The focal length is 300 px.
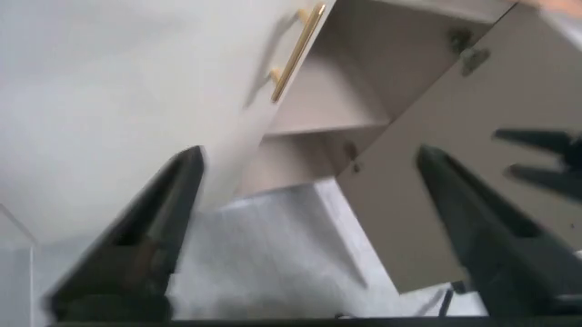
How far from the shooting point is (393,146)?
2.514ft

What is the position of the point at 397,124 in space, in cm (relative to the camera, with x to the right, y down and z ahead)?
(26.9, -10.5, 73.7)

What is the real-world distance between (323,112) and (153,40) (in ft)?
1.496

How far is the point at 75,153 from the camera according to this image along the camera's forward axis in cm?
38.6

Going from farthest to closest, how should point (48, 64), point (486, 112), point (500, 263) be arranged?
point (486, 112) > point (48, 64) > point (500, 263)

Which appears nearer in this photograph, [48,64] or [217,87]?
[48,64]

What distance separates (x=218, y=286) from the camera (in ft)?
2.556

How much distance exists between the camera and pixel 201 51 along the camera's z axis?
1.040ft

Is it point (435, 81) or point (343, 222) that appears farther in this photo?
point (343, 222)

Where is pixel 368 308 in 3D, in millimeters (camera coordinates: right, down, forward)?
(260, 468, 969)

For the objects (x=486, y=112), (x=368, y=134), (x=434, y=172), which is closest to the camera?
(x=434, y=172)

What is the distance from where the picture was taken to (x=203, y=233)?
0.825 meters

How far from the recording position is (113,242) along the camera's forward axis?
3.08 inches

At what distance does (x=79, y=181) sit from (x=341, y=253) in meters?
0.794

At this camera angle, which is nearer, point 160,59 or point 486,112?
point 160,59

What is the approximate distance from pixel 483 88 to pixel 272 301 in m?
0.729

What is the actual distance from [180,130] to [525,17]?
0.600 metres

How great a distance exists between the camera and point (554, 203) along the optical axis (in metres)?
0.529

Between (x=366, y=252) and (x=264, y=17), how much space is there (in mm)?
928

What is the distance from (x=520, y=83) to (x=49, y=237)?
3.072 feet

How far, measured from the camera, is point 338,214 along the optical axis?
3.474ft

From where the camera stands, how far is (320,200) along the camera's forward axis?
1.045 metres

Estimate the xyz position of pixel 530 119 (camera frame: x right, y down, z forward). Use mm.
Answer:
(433, -85, 524)
